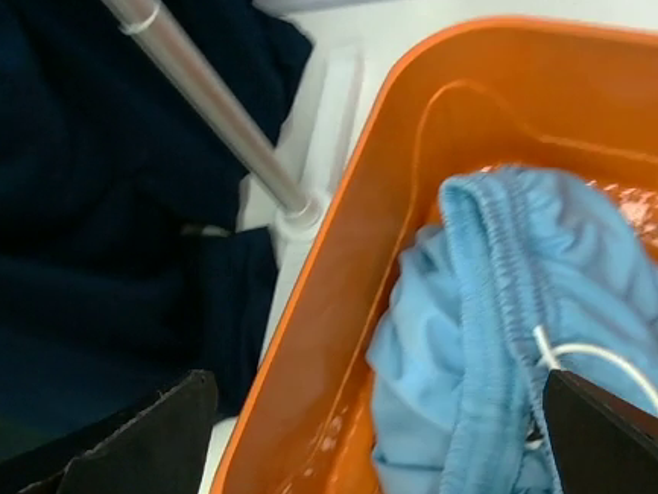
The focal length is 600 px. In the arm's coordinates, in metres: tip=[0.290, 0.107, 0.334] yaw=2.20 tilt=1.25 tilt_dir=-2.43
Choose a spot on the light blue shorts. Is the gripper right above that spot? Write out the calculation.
Light blue shorts: at (500, 347)
Spot straight below the gripper: (475, 480)
Gap right in the picture ~ 0.023 m
Gap up in the picture ~ 0.080 m
Picture right, in the arm's axes = (cos(yaw), sin(yaw)) = (cos(2.20), sin(2.20)) = (-0.589, 0.808)
Picture up, in the arm's axes = (-sin(yaw), cos(yaw)) = (-0.808, -0.589)
Move = gap right * picture right + gap up * picture up = 0.023 * (-0.589, 0.808) + 0.080 * (-0.808, -0.589) = (-0.078, -0.029) m
New position = tip + move = (0.290, 0.107) + (-0.078, -0.029) = (0.212, 0.078) m
Length of the move = sqrt((-0.078)**2 + (-0.029)**2) = 0.083 m
Lined up (within 0.02 m)? 0.083 >= 0.02, so no
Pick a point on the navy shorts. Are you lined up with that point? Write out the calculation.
Navy shorts: at (29, 163)
Spot straight below the gripper: (475, 480)
Gap right in the picture ~ -0.207 m
Gap up in the picture ~ 0.148 m
Picture right, in the arm's axes = (cos(yaw), sin(yaw)) = (cos(2.20), sin(2.20)) = (-0.589, 0.808)
Picture up, in the arm's axes = (-sin(yaw), cos(yaw)) = (-0.808, -0.589)
Move = gap right * picture right + gap up * picture up = -0.207 * (-0.589, 0.808) + 0.148 * (-0.808, -0.589) = (0.002, -0.254) m
New position = tip + move = (0.290, 0.107) + (0.002, -0.254) = (0.292, -0.147) m
Length of the move = sqrt(0.002**2 + (-0.254)**2) = 0.254 m
Lined up (within 0.02 m)? 0.254 >= 0.02, so no
